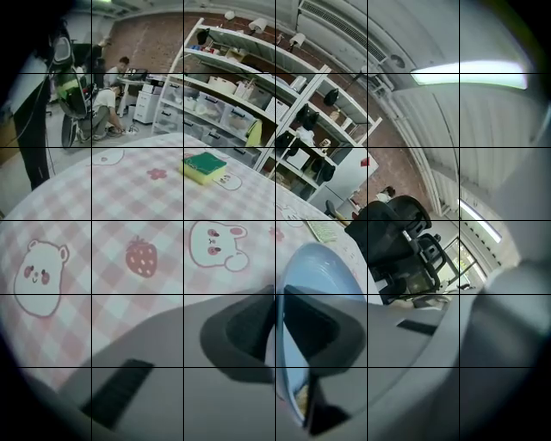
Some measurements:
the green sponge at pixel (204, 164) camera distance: 0.7 feet
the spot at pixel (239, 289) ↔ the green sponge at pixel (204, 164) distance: 0.7 feet
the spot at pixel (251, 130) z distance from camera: 4.9 feet
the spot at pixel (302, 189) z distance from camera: 7.9 feet
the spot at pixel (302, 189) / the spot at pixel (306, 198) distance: 1.1 feet
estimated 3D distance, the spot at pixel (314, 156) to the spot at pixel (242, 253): 6.6 feet
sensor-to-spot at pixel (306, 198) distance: 7.1 feet
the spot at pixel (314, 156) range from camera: 5.9 feet
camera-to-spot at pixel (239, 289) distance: 0.4 feet
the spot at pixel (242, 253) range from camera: 0.6 feet
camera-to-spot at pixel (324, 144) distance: 5.2 feet
